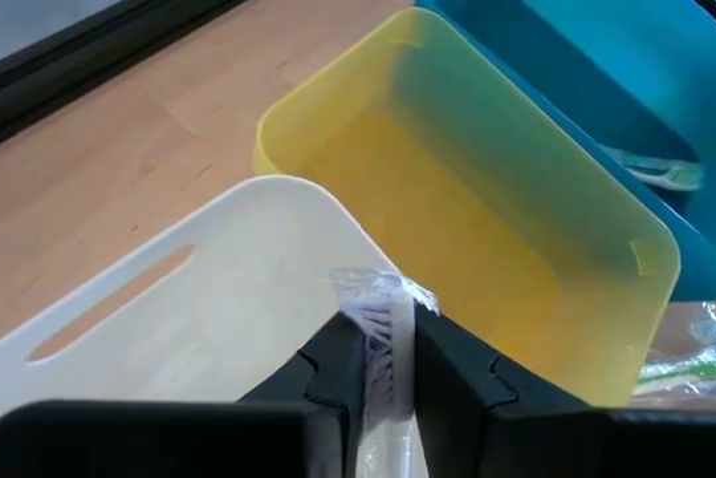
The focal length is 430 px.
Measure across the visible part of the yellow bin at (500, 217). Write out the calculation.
Physical size ≈ 19.0 cm
Edge pixels: (318, 71), (655, 325)
Size in pixels = √((655 - 318)² + (325 - 71)²) = 422 px
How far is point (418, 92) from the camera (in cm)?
25.1
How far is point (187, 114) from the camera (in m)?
0.225
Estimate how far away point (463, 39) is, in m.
0.214
